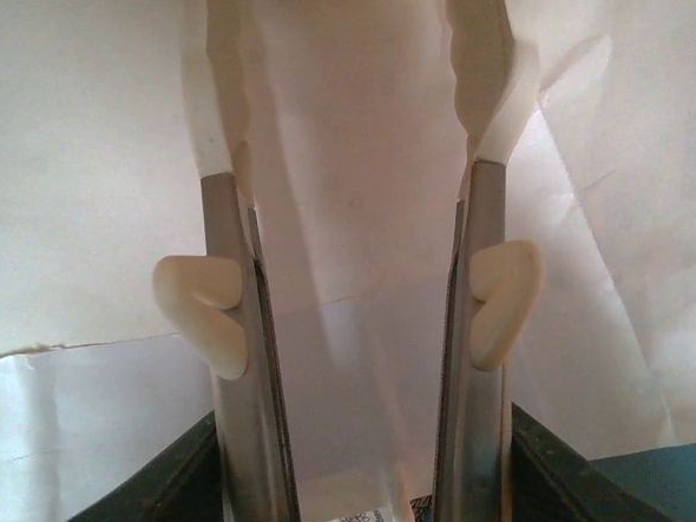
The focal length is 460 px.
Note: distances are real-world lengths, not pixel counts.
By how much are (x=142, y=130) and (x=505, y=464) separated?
5.34 inches

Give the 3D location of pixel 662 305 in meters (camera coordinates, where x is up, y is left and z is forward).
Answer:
(-0.020, -0.142, 0.204)

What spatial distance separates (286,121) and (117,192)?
0.059 metres

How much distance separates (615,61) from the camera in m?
0.218

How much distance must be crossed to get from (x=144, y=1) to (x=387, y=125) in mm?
90

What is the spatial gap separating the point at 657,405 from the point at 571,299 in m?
0.064

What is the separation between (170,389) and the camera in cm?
13.9

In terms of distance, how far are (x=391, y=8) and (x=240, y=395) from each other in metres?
0.160

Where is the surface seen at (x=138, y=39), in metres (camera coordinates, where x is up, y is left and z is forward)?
(0.070, 0.066, 0.146)

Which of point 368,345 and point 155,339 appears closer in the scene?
point 155,339

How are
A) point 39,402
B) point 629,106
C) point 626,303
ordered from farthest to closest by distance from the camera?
point 629,106
point 626,303
point 39,402

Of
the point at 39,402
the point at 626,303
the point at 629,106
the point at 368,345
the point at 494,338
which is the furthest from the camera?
the point at 629,106

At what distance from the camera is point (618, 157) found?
21.2 centimetres

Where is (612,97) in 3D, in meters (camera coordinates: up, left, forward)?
(0.078, -0.126, 0.216)

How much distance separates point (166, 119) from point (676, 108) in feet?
0.791

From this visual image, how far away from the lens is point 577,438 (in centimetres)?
18.0

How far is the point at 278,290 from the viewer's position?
6.02 inches

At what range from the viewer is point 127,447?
0.133 m

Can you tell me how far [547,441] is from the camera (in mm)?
74

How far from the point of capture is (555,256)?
0.630 feet

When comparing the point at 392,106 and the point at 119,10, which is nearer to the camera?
the point at 119,10

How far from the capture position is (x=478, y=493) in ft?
0.244

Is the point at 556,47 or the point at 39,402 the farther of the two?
the point at 556,47
